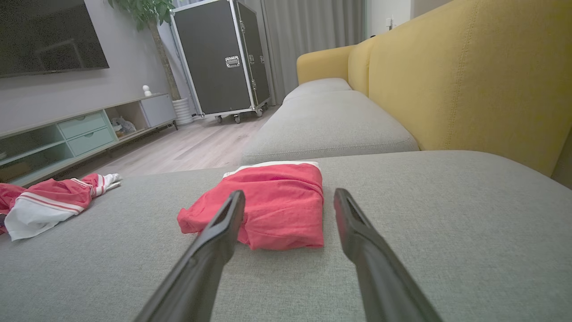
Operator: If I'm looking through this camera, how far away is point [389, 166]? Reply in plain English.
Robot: About 15.6 in.
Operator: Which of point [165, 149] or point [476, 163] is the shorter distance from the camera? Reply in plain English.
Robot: Point [476, 163] is closer to the camera.
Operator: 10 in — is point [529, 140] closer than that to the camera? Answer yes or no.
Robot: No
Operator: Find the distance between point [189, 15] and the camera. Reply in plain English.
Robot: 91.3 in.
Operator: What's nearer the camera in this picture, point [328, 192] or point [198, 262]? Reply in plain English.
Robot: Pretty sure it's point [198, 262].
